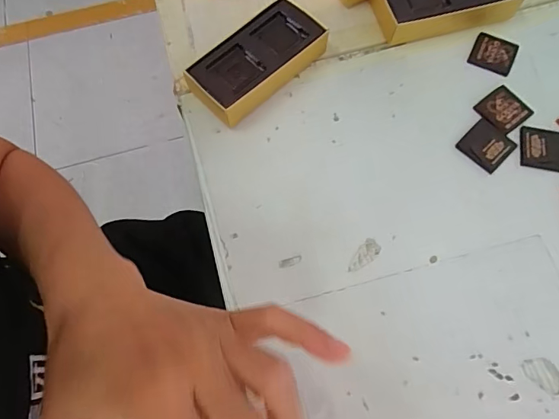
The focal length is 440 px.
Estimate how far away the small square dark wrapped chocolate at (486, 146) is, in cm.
34.5
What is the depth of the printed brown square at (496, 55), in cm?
37.5
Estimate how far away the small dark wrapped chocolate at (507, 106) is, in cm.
35.4
